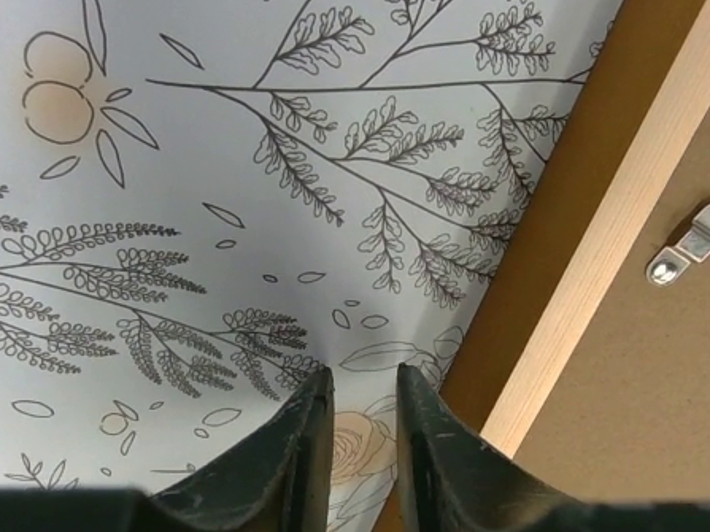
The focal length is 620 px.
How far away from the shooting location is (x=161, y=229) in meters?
0.119

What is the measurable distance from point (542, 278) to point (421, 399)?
4.3 cm

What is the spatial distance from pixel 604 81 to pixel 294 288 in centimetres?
7.9

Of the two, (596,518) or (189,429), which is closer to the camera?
(596,518)

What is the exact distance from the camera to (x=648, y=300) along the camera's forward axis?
0.594 ft

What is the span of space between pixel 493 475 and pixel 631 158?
7.6 cm

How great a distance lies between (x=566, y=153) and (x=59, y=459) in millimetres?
131

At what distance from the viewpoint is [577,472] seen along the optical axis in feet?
0.675

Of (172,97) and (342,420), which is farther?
(342,420)

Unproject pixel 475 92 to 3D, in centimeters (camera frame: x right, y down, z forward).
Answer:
(2.5, -3.5, 12.9)

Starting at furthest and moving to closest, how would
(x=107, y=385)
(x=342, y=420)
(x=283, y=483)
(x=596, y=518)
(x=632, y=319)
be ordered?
(x=632, y=319) → (x=342, y=420) → (x=107, y=385) → (x=283, y=483) → (x=596, y=518)

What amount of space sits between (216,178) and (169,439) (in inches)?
2.51

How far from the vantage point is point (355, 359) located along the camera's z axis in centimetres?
15.1

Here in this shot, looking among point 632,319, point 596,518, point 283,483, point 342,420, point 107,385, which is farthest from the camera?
point 632,319

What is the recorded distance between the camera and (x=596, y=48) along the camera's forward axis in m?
0.134

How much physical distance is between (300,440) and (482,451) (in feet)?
0.093

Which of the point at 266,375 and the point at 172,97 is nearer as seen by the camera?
the point at 172,97

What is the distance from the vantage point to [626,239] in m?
0.136

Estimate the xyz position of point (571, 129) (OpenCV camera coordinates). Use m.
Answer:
(0.048, -0.030, 0.139)

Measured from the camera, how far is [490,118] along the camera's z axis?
0.133 m

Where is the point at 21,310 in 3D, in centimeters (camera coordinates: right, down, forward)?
(-6.2, 0.8, 11.7)

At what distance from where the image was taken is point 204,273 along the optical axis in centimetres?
12.6

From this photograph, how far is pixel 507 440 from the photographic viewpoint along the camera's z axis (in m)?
0.153
